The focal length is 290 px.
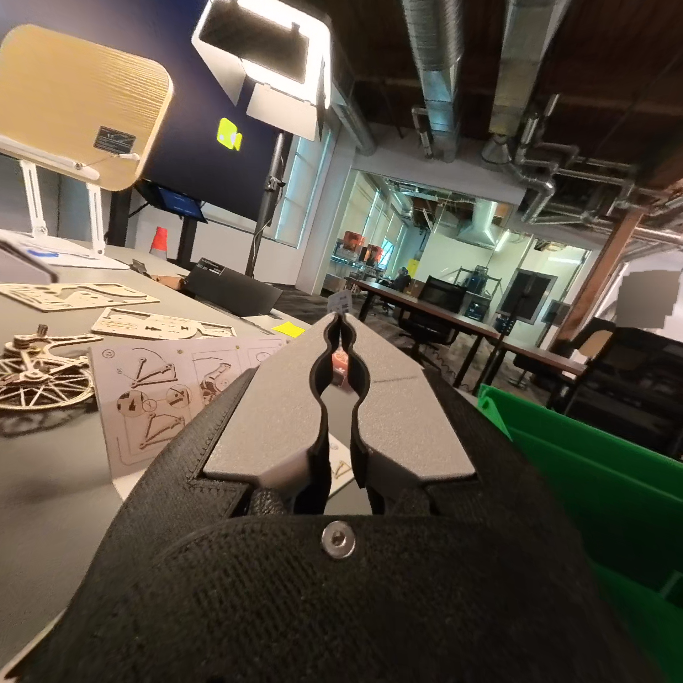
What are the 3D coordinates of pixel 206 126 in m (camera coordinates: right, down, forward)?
(-0.759, -1.212, 1.615)

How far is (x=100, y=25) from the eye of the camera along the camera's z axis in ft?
3.70

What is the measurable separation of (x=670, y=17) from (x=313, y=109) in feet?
12.09

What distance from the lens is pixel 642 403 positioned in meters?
1.48

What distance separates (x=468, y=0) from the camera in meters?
2.52

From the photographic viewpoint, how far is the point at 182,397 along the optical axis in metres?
0.21

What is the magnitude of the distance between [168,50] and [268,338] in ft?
6.10

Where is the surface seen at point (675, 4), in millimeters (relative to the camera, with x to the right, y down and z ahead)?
(2547, -2569, 2186)

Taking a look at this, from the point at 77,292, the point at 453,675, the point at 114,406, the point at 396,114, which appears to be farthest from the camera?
the point at 396,114

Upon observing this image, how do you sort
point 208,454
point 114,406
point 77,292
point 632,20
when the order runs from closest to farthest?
point 208,454
point 114,406
point 77,292
point 632,20

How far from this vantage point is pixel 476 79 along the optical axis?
3.20 meters

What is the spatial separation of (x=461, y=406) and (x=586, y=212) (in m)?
5.72

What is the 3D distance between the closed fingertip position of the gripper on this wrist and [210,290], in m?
0.62

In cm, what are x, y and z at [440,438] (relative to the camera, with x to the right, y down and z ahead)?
(2.5, 2.5, 7.3)

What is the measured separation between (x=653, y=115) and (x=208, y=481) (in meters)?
5.10

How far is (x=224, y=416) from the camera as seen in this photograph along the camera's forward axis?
79 millimetres

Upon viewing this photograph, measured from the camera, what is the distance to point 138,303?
442mm

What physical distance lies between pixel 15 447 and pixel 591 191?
6137 mm

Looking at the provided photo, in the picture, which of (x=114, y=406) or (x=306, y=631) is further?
(x=114, y=406)

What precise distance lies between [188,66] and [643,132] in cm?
476.4

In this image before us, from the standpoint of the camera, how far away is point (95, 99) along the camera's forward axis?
0.50 meters

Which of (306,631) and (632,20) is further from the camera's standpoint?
(632,20)

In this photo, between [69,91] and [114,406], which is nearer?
[114,406]

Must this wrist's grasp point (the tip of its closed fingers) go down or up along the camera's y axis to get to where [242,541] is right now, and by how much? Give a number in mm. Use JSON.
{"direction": "down", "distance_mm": 48}

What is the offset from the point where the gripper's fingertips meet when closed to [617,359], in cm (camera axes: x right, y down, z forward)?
(143.7, 10.7, 133.7)

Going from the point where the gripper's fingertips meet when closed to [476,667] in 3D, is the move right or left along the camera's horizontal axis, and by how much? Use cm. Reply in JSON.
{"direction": "right", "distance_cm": 1.8}

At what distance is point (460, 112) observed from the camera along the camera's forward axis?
11.932 feet
